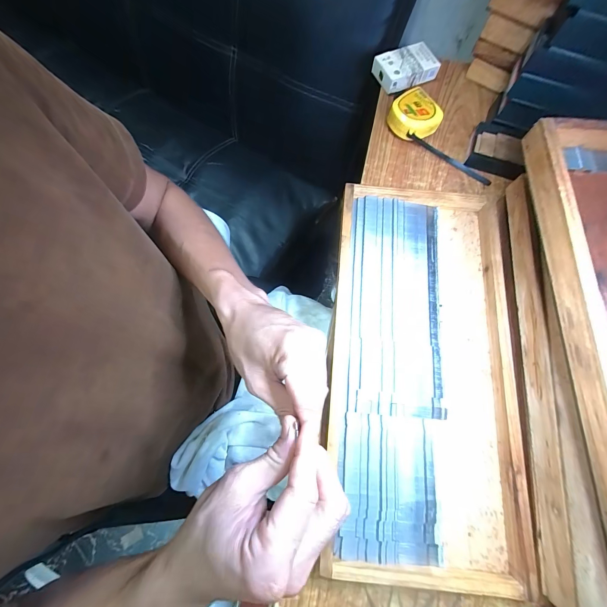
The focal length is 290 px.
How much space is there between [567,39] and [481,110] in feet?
0.446

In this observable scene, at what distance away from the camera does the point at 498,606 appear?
276 mm

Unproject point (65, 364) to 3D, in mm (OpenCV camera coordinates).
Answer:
(-171, 44, 207)

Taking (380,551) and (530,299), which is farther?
(530,299)

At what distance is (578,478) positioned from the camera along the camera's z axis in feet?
0.782

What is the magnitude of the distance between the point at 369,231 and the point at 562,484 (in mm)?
315

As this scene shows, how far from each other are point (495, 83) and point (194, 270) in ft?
1.760

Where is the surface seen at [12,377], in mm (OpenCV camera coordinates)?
(-178, 46, 176)

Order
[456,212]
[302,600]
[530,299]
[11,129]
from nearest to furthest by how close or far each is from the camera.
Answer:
1. [11,129]
2. [302,600]
3. [530,299]
4. [456,212]

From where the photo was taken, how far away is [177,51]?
0.829 m

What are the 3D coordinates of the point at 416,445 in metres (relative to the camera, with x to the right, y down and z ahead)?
(0.122, 0.153, 0.310)

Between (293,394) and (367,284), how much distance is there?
181mm

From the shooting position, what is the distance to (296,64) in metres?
0.780

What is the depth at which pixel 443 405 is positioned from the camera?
32.2 centimetres

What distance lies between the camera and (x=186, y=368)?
34.3 centimetres

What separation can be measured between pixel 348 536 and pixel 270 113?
957 millimetres

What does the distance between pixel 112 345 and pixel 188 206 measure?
197 millimetres

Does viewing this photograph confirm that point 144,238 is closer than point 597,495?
No

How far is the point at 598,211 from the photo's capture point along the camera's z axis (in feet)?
0.931

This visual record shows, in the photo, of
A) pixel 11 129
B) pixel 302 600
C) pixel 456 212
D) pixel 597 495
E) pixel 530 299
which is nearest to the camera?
pixel 11 129

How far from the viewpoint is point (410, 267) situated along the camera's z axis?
363mm

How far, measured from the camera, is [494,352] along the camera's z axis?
0.334 meters

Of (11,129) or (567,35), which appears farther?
(567,35)
